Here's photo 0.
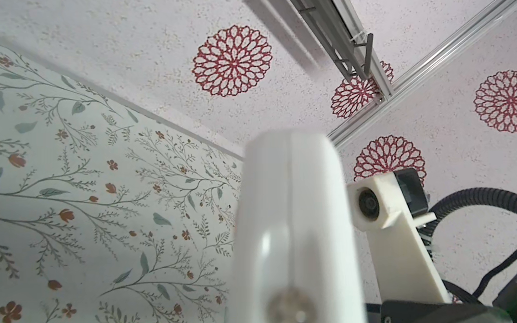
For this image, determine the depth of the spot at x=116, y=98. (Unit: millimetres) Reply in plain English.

It's about 592 millimeters away.

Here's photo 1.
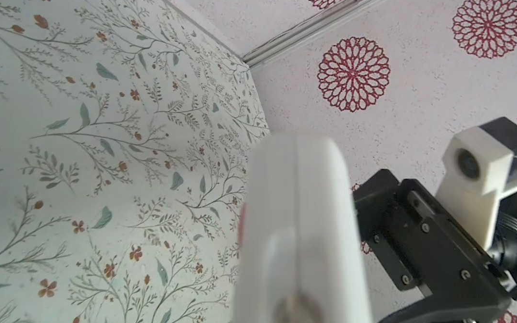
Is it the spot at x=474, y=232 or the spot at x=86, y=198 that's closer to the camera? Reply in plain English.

Pretty sure it's the spot at x=474, y=232.

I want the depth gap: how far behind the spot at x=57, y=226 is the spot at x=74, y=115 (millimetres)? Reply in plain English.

54 millimeters.

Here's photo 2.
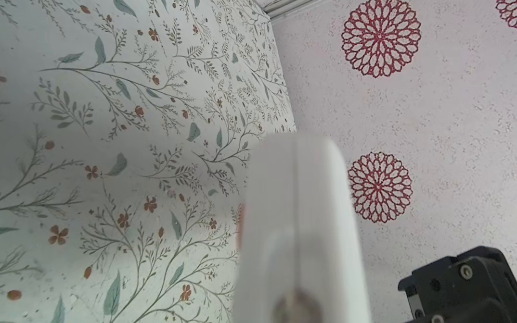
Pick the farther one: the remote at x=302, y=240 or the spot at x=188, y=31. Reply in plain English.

I think the spot at x=188, y=31.

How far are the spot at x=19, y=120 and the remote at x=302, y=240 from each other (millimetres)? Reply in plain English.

Close to 274 millimeters.

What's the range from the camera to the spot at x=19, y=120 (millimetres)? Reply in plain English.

Around 262 millimeters.

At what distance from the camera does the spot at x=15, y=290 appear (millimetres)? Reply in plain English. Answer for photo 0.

Maybe 322 millimeters.

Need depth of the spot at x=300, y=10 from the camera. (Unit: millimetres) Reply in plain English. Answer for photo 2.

About 898 millimeters.

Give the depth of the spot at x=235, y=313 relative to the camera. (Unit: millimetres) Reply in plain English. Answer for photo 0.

Around 65 millimeters.

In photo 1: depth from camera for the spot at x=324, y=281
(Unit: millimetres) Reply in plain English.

Somewhere near 63 millimeters.

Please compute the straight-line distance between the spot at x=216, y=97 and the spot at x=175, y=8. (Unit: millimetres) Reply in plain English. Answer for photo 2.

The distance is about 135 millimeters.

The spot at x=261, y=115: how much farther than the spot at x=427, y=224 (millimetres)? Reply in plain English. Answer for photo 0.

The spot at x=261, y=115 is farther by 618 millimeters.

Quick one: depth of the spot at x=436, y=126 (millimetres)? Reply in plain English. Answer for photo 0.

I'd say 852 millimeters.

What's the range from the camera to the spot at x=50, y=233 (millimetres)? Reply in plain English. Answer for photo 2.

Somewhere near 265 millimeters.

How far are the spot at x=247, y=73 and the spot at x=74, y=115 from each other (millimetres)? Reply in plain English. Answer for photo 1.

~616 millimeters

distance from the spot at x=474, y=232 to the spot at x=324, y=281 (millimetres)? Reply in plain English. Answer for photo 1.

About 220 millimeters apart.

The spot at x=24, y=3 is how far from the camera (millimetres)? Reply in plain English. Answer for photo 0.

475 millimeters from the camera.

